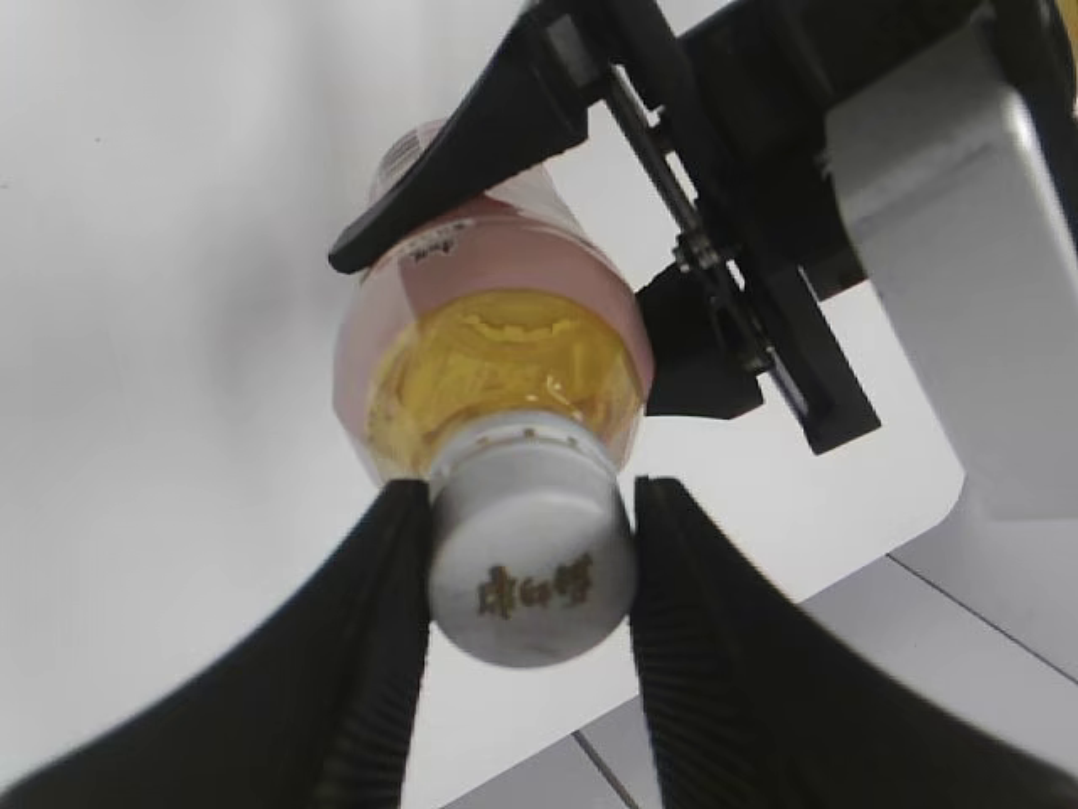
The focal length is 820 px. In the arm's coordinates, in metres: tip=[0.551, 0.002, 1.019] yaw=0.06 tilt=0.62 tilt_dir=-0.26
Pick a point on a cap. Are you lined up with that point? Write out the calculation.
Cap: at (533, 573)
Spot straight below the gripper: (119, 112)
Offset right in the picture ≈ -0.009 m (measured in the arm's xy plane; from this camera angle, the point appears right of the landing spot)
Offset up in the picture ≈ 0.011 m (measured in the arm's xy plane; from this camera angle, the point appears below the landing spot)
Picture right, in the arm's axes = (cos(yaw), sin(yaw)) = (cos(0.06), sin(0.06)) = (0.998, 0.060)
Picture up, in the arm's axes = (-sin(yaw), cos(yaw)) = (-0.060, 0.998)
Move = offset right * picture right + offset up * picture up = -0.009 * (0.998, 0.060) + 0.011 * (-0.060, 0.998) = (-0.010, 0.010) m
Target = tip + move = (0.551, 0.002) + (-0.010, 0.010) = (0.541, 0.012) m
Distance to move = sqrt((-0.010)^2 + 0.010^2) = 0.014 m
Lined up (within 0.02 m)? 0.014 < 0.02, so yes
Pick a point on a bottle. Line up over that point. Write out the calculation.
Bottle: at (506, 337)
Spot straight below the gripper: (119, 112)
Offset right in the picture ≈ 0.011 m
Offset up in the picture ≈ 0.019 m (measured in the arm's xy plane; from this camera angle, the point appears below the landing spot)
Picture right, in the arm's axes = (cos(yaw), sin(yaw)) = (cos(0.06), sin(0.06)) = (0.998, 0.060)
Picture up, in the arm's axes = (-sin(yaw), cos(yaw)) = (-0.060, 0.998)
Move = offset right * picture right + offset up * picture up = 0.011 * (0.998, 0.060) + 0.019 * (-0.060, 0.998) = (0.010, 0.020) m
Target = tip + move = (0.551, 0.002) + (0.010, 0.020) = (0.561, 0.022) m
Distance to move = sqrt(0.010^2 + 0.020^2) = 0.022 m
Lined up before the move (within 0.02 m)? 0.022 >= 0.02, so no
